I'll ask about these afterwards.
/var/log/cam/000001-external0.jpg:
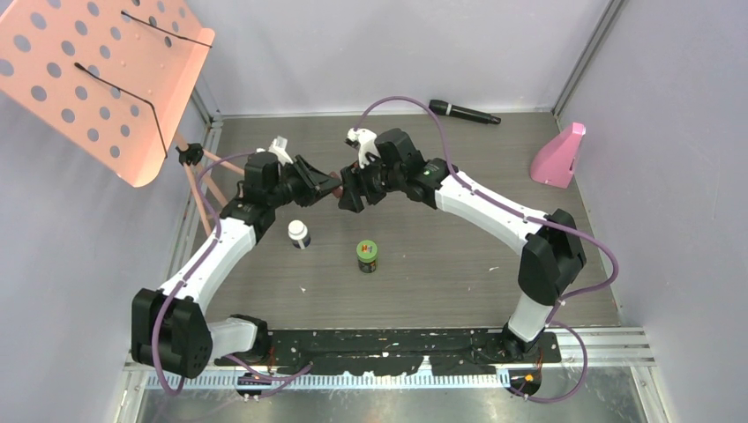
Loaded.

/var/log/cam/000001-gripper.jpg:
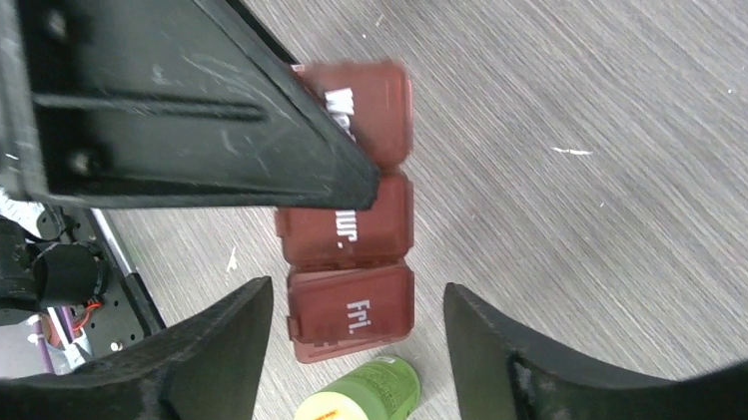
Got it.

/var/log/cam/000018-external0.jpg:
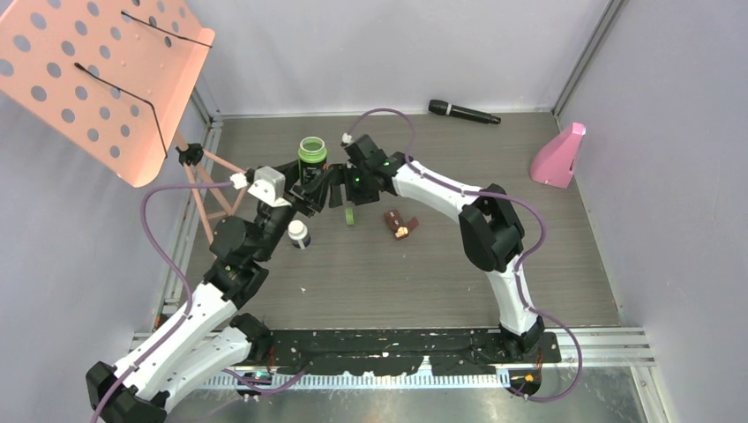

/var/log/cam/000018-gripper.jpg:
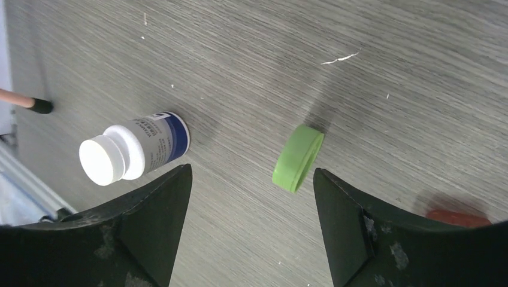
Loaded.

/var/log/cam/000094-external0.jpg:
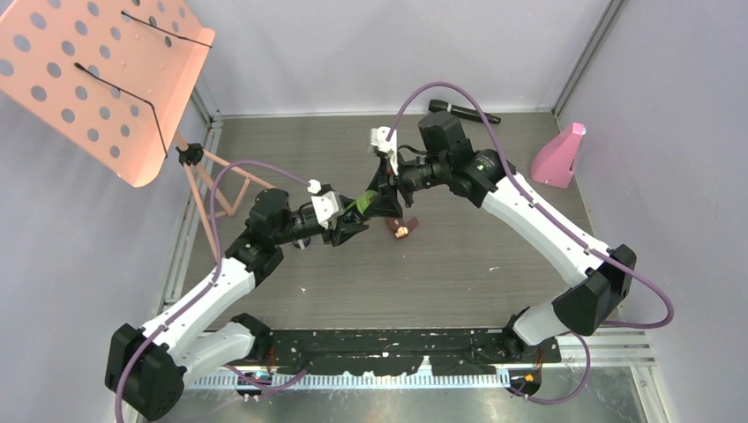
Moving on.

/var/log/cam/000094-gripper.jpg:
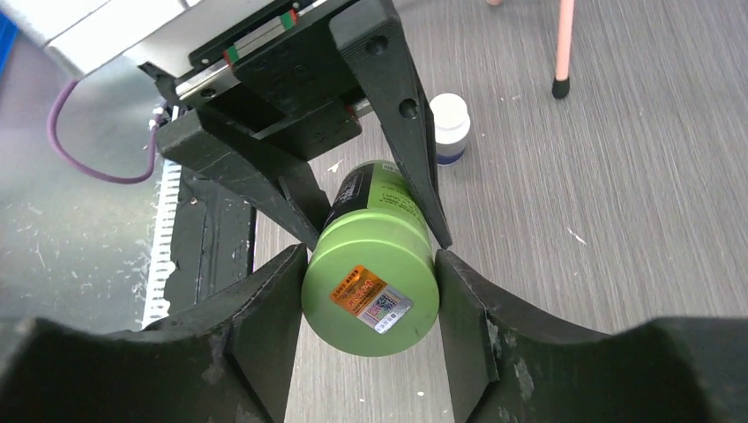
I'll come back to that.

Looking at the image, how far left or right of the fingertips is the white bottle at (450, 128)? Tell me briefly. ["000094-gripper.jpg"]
Looks like 7.8 cm to the right.
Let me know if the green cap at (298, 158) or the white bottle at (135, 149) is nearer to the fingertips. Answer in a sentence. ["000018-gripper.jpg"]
Closer one's the green cap.
